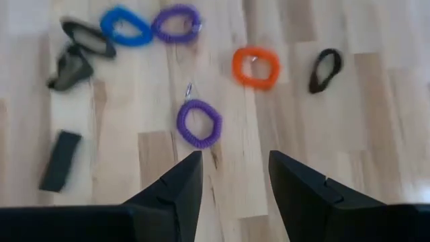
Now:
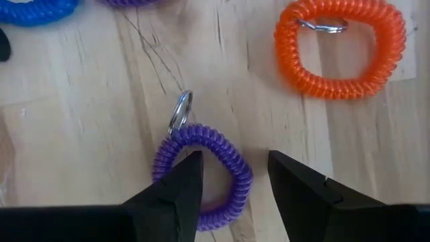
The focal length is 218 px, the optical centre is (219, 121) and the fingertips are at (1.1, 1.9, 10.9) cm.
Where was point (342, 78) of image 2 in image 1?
[261, 79]
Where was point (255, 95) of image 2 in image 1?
[224, 85]
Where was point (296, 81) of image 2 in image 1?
[241, 79]
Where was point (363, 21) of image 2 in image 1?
[267, 57]
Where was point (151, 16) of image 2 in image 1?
[182, 48]
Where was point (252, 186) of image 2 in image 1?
[222, 124]
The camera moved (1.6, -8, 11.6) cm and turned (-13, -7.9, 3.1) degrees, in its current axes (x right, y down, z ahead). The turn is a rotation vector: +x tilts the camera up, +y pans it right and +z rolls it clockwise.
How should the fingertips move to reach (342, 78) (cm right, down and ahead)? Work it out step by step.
Match in image 1: (261, 79)
Lens distortion: small
With the camera's turn undone = (261, 79) rotated by (13, 7.9, -3.1) degrees = (294, 18)
Disparity in y = 18 − 78 = -60 px
Pixels from centre = 18 − 121 = -103 px
Depth = (focal length × move down − pixels from centre × move ahead) / disparity = (218 × (-8) − (-103) × 11.6) / (-60) = (-1744 − (-1194.8)) / (-60) = -549.2 / (-60) = 9.2 cm
Right of the camera = (x − centre x) × depth / focal length = (342 − 219) × 9.2 / 218 = 5.2 cm
Down from the camera = (y − centre y) × depth / focal length = (78 − 121) × 9.2 / 218 = -1.8 cm
Offset = (right, down, depth) − fingertips = (5.2, -1.8, 9.2) − (1.1, 1.9, 10.9) = (4.1, -3.7, -1.7) cm
Between the fingers? no
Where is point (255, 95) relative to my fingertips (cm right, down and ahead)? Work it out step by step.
Match in image 1: (224, 85)
Lens distortion: small
With the camera's turn undone = (224, 85) rotated by (13, 7.9, -3.1) degrees = (252, 29)
Disparity in y = 29 − 95 = -66 px
Pixels from centre = 29 − 121 = -92 px
Depth = (focal length × move down − pixels from centre × move ahead) / disparity = (218 × (-8) − (-92) × 11.6) / (-66) = (-1744 − (-1067.2)) / (-66) = -676.8 / (-66) = 10.3 cm
Right of the camera = (x − centre x) × depth / focal length = (255 − 219) × 10.3 / 218 = 1.7 cm
Down from the camera = (y − centre y) × depth / focal length = (95 − 121) × 10.3 / 218 = -1.2 cm
Offset = (right, down, depth) − fingertips = (1.7, -1.2, 10.3) − (1.1, 1.9, 10.9) = (0.6, -3.1, -0.6) cm
Between the fingers? no
